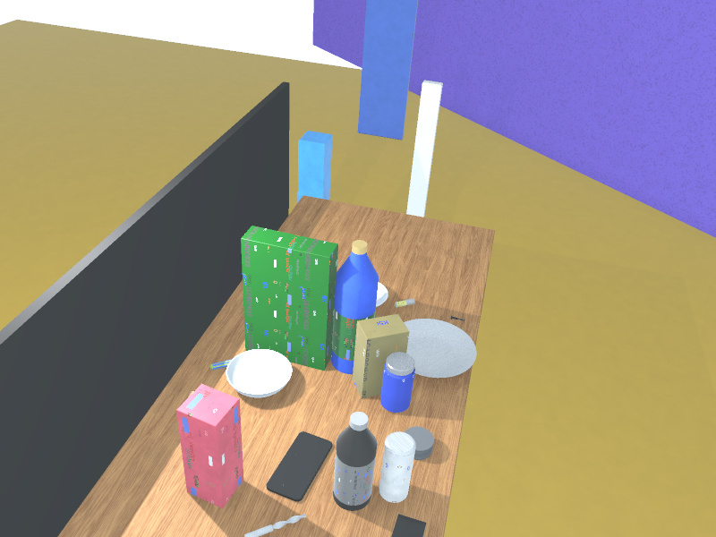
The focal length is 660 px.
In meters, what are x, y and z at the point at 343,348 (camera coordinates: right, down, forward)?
(-0.032, 0.172, 1.405)

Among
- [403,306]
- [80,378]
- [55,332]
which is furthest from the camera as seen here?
[403,306]

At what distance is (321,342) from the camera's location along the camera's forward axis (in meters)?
1.400

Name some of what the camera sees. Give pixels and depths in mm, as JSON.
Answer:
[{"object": "box", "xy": [289, 294], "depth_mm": 1355}, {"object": "can", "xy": [396, 466], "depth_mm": 1115}, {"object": "bowl", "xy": [259, 372], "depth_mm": 1420}, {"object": "plate", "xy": [439, 348], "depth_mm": 1525}]

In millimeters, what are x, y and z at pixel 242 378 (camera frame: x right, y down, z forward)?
(-247, 234, 1401)

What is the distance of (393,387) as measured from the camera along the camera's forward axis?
131.1 cm

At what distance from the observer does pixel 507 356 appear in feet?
8.703

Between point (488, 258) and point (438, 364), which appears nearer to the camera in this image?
point (438, 364)

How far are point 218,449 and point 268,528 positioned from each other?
169 mm

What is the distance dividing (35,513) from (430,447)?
2.288 ft

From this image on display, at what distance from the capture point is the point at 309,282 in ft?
4.339

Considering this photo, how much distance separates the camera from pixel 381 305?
1.653 m

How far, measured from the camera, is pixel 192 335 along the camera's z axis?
5.231 ft

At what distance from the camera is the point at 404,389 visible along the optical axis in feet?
4.309

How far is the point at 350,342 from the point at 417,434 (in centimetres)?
24.1

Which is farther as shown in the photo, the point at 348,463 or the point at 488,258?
the point at 488,258

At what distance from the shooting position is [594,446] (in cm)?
229.1

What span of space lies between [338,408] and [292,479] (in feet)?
0.668
